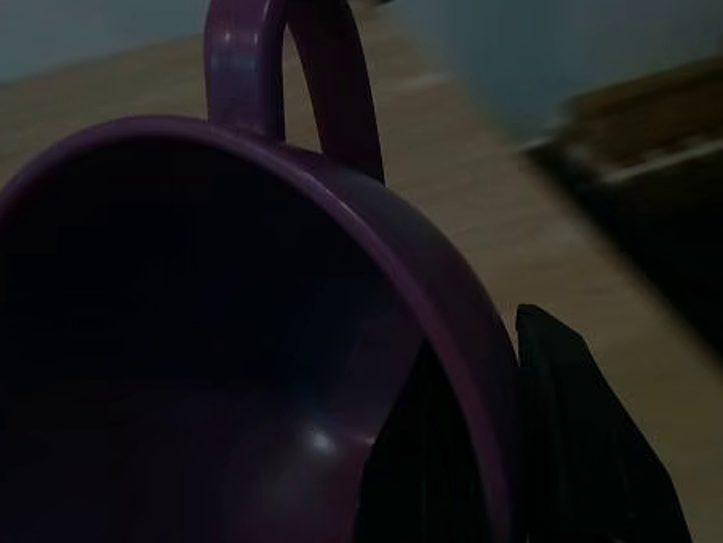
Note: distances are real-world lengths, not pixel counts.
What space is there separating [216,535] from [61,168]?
79 millimetres

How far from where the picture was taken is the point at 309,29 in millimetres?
106

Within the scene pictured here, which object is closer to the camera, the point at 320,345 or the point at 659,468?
the point at 659,468

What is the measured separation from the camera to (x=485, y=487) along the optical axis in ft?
0.22

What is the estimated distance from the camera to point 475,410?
6.5 cm

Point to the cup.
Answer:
(208, 380)

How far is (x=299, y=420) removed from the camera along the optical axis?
0.15 meters

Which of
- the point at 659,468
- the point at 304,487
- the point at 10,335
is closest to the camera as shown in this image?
the point at 659,468

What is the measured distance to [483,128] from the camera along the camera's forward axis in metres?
0.34

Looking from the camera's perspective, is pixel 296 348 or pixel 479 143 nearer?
pixel 296 348

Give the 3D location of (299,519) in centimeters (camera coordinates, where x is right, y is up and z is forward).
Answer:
(-1.2, -5.1, 13.6)

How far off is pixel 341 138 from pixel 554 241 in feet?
0.53

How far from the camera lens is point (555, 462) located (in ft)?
0.21

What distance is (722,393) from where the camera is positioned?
0.19m

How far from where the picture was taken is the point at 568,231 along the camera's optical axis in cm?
26.3

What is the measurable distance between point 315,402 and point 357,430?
11 mm

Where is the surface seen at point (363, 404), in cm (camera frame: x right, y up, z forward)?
(0.1, -2.9, 14.3)

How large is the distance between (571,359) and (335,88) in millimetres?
63
